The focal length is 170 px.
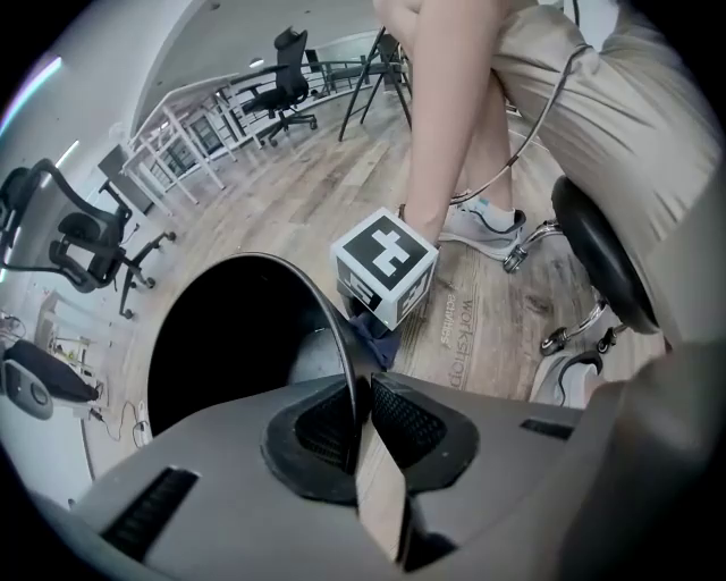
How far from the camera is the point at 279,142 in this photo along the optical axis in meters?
1.212

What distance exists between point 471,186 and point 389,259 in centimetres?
32.3

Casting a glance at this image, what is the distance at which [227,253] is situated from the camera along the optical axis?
1.808 feet

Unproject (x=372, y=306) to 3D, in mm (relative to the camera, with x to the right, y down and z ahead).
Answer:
(7, 16, 158)

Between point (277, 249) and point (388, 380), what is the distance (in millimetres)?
526

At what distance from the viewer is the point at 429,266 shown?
0.136 meters

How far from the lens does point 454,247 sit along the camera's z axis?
0.391 meters

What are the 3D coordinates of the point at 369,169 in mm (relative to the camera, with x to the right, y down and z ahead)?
(19, -500, 625)

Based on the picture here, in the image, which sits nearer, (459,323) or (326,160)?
(459,323)

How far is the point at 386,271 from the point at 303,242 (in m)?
0.431

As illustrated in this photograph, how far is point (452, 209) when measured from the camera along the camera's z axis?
1.119 feet

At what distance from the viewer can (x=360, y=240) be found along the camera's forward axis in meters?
0.133

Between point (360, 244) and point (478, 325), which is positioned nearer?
point (360, 244)

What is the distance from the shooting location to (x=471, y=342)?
291mm

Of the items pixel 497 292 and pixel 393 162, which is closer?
pixel 497 292

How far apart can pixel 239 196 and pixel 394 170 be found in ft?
2.771

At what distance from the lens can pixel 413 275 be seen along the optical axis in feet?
0.416

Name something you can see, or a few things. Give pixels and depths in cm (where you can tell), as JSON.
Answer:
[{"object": "stool", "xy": [601, 267]}, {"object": "cloth", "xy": [371, 336], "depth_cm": 26.8}]
